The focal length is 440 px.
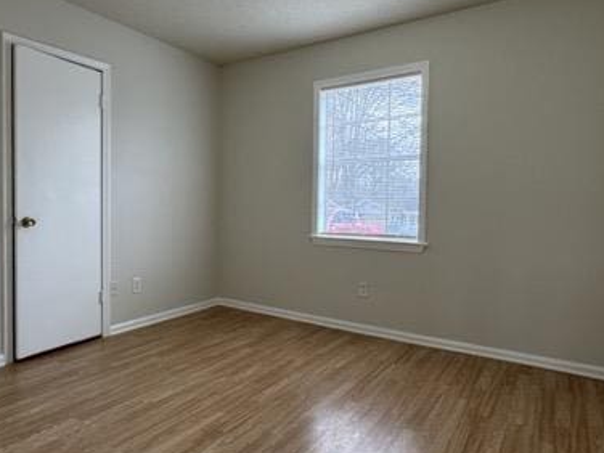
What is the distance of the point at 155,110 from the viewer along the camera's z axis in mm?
3950

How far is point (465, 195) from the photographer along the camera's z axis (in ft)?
10.9

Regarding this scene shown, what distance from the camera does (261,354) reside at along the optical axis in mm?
3254

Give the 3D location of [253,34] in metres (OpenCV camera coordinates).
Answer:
(-0.44, -1.69, 3.80)

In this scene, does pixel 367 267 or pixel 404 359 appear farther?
pixel 367 267

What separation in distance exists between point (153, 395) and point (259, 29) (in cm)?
295

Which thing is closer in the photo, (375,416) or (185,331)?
(375,416)

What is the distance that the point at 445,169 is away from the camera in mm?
3405

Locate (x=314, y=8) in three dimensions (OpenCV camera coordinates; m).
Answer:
(0.08, -1.66, 3.29)

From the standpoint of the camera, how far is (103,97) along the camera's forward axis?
345cm

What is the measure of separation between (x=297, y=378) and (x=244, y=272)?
1.89 metres

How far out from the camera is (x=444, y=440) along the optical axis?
2127 mm

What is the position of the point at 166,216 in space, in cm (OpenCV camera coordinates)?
(-131, -10, 415)

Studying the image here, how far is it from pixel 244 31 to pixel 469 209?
2.38 meters

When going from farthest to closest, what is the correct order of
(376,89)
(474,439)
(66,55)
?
(376,89) → (66,55) → (474,439)

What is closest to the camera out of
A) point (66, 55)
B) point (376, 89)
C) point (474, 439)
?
point (474, 439)

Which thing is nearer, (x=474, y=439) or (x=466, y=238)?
(x=474, y=439)

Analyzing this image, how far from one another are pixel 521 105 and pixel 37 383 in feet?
12.0

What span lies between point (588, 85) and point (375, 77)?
153 cm

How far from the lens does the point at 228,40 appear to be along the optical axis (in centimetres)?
396

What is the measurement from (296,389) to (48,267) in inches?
78.9

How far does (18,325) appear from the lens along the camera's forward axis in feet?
9.73

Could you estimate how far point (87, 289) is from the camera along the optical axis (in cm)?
342
